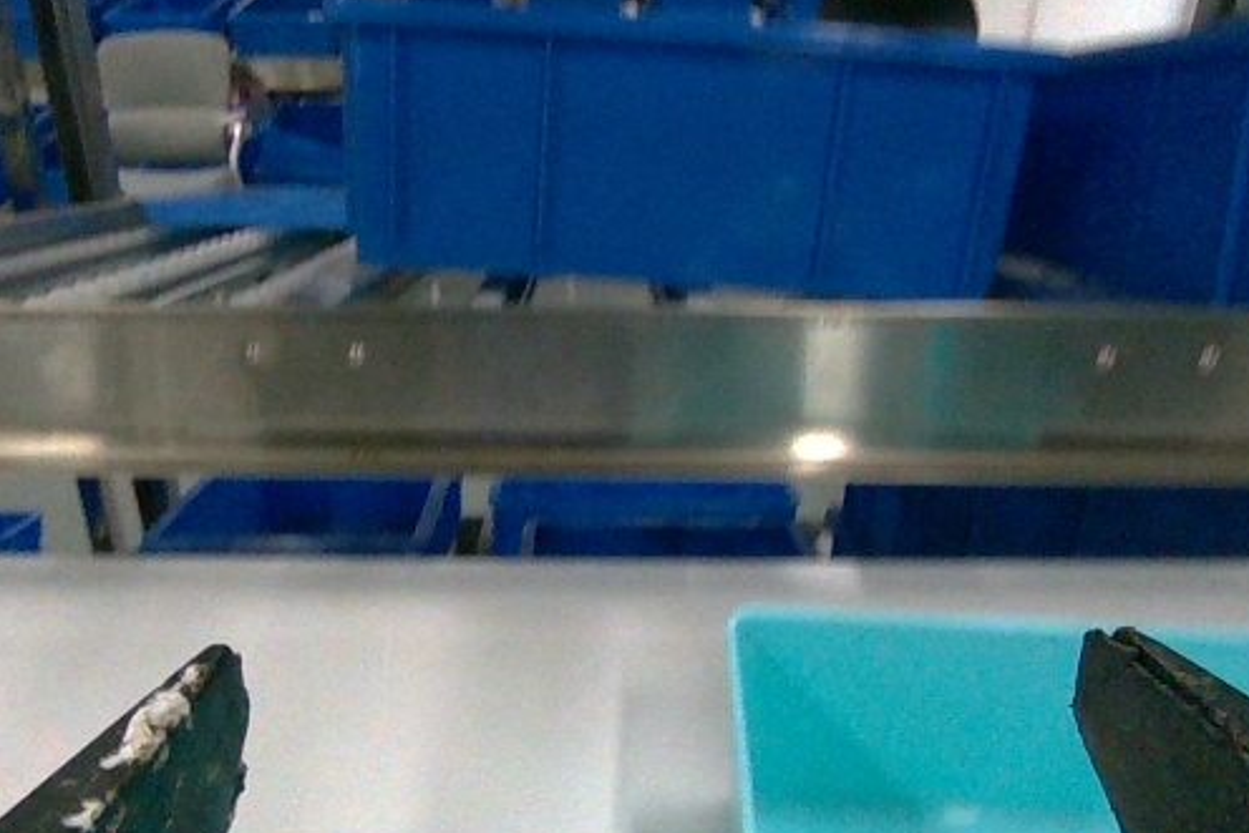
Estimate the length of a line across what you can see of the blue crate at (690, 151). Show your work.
Actual span ~ 43.9 cm
Endpoints: (348, 128), (1014, 173)
Span in pixels = sqrt((1014 - 348)**2 + (173 - 128)**2) = 668 px
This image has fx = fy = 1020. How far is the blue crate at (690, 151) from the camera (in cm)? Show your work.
Distance from the camera = focal length * actual span / span in pixels = 1020 * 43.9 / 668 = 67.0 cm
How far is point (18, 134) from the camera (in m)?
1.272
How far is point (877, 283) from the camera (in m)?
0.702
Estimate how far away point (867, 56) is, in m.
0.641
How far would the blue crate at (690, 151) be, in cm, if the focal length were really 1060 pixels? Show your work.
Distance from the camera = focal length * actual span / span in pixels = 1060 * 43.9 / 668 = 69.7 cm
